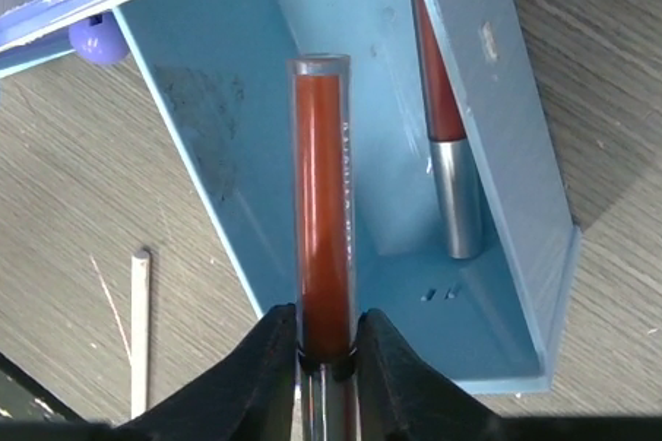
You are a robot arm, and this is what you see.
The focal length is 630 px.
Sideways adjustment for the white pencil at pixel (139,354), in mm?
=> left 97 millimetres
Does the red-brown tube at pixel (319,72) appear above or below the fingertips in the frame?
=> above
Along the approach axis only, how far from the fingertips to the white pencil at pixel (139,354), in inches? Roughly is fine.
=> ~3 inches
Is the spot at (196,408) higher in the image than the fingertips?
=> no
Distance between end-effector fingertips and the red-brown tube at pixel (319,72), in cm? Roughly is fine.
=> ~6 centimetres
